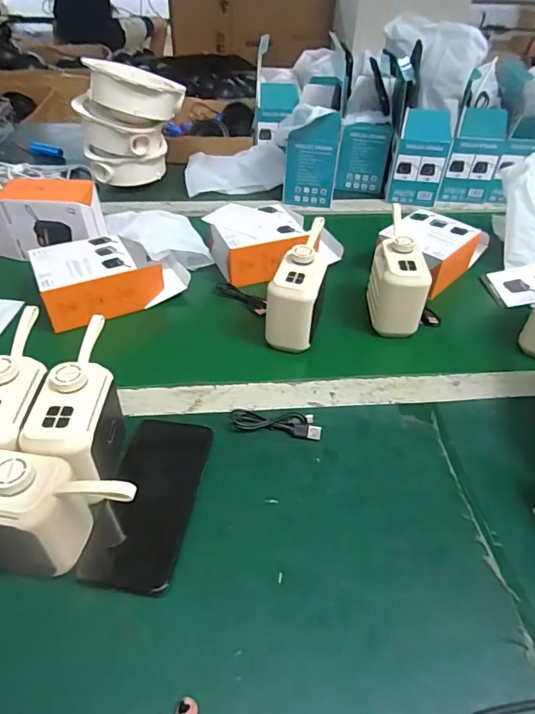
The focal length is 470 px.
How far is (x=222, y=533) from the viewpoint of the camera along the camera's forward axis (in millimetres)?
382

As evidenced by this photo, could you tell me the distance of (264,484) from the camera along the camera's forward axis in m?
0.418

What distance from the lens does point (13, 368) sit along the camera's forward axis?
0.384 metres

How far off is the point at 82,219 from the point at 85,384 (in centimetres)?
35.1

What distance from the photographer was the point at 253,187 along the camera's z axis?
2.833 ft

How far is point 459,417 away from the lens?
48.5 centimetres

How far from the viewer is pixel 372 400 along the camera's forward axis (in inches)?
19.67

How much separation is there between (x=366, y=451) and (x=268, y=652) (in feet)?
0.619

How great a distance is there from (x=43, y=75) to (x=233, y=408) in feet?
6.022

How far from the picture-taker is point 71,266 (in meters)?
0.562

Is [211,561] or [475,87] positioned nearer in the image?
[211,561]

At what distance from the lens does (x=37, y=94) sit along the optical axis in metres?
1.700

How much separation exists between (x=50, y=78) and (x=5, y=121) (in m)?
0.880

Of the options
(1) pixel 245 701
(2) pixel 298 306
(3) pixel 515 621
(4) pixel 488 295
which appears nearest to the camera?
(1) pixel 245 701

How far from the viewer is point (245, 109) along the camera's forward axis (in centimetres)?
98.9

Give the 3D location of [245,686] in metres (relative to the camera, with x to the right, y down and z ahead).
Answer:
(-0.014, 0.214, 0.307)

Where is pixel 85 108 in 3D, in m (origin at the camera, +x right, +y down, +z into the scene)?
(-0.295, -0.404, 0.768)

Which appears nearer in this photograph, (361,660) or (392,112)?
(361,660)

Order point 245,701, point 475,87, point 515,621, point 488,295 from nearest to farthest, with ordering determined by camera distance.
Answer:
point 245,701
point 515,621
point 488,295
point 475,87

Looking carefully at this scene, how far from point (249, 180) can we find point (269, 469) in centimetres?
60.7

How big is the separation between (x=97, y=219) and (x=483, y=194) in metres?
0.660

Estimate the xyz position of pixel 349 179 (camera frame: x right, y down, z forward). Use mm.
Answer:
(151, -326, 868)

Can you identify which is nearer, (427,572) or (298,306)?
(427,572)
